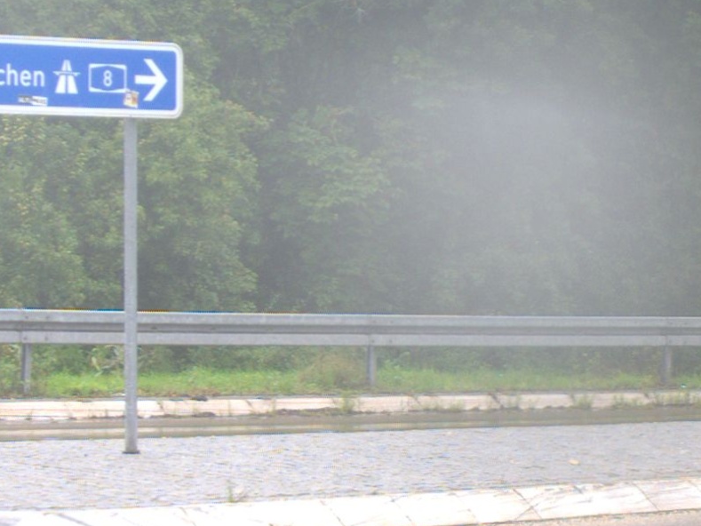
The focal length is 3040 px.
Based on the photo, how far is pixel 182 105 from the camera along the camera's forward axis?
18602mm

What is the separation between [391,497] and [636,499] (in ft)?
5.73

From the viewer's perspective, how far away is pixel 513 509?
55.2 feet

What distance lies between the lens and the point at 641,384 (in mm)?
31629

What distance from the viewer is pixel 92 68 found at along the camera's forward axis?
18.2 metres

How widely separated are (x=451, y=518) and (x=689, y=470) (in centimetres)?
264

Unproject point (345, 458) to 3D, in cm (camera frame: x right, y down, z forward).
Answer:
(-3, 119, 1862)

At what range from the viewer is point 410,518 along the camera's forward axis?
16376mm

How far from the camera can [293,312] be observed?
18341 millimetres

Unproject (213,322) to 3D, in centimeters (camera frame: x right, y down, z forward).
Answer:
(-82, 35, 1824)

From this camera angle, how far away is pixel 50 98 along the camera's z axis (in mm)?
18021

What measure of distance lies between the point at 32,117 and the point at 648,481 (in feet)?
14.0

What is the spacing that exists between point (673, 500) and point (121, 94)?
406cm

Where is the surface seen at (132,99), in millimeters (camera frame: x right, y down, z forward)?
(-1314, -981, 18346)

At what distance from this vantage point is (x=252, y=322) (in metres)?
18.0

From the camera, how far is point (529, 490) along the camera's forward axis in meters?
17.6
